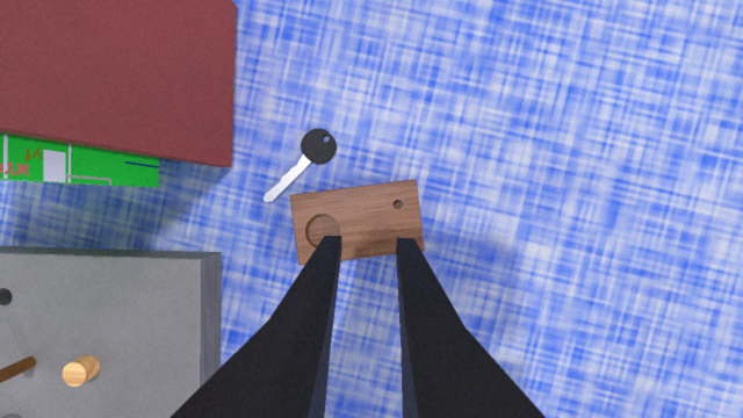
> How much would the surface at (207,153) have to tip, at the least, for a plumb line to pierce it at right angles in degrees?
78 deg
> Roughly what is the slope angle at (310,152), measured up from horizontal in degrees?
2 deg
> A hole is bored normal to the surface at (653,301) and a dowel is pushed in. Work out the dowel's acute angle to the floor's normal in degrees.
0 deg
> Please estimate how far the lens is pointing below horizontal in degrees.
87 deg
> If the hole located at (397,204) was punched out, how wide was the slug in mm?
5 mm
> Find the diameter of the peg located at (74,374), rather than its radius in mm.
12 mm
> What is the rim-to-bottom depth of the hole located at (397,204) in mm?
4 mm
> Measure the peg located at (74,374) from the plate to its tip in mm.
7 mm
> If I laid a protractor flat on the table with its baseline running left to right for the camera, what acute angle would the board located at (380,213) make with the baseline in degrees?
7 deg
